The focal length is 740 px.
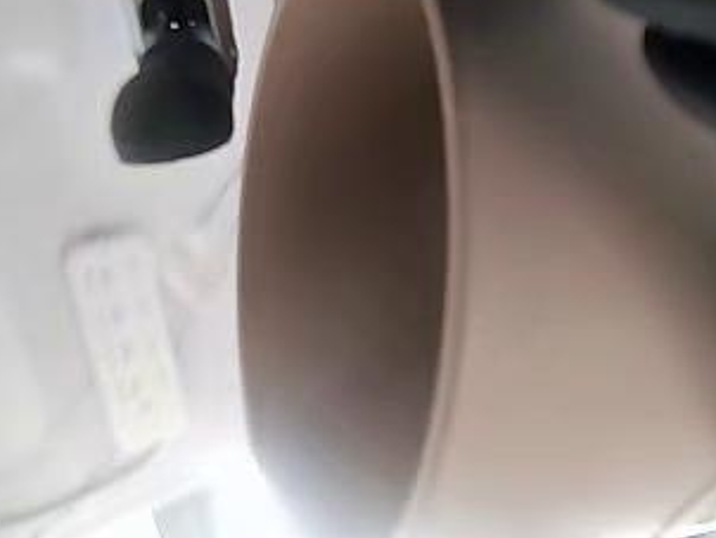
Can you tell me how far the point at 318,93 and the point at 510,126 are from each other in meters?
0.07

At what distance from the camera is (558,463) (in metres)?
0.08

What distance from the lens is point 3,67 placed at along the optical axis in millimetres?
625

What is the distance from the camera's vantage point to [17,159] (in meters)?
0.65

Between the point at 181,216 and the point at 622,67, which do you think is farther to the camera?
the point at 181,216

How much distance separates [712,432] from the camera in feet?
0.28

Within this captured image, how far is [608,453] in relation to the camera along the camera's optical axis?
8.3 cm

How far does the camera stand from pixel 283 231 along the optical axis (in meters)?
0.16

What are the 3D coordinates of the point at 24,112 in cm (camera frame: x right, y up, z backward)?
(-27.7, 13.4, -64.4)

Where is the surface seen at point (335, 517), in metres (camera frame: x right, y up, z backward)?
(-0.003, -0.039, -0.121)

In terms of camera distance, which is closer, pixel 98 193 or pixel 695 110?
pixel 695 110

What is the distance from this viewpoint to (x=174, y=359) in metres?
0.76

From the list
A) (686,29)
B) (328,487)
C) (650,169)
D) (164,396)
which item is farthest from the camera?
(164,396)

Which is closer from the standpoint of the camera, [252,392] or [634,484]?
[634,484]

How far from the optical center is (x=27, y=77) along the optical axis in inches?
25.03

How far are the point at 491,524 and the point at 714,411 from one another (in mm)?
29

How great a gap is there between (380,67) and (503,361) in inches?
3.07

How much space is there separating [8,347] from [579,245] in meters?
0.71

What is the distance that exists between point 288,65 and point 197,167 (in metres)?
0.61

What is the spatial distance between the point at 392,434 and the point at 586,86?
78 millimetres

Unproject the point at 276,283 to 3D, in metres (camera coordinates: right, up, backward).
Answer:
(-0.017, -0.002, -0.156)

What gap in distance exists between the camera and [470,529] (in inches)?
3.32

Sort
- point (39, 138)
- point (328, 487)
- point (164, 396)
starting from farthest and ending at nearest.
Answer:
point (164, 396) → point (39, 138) → point (328, 487)
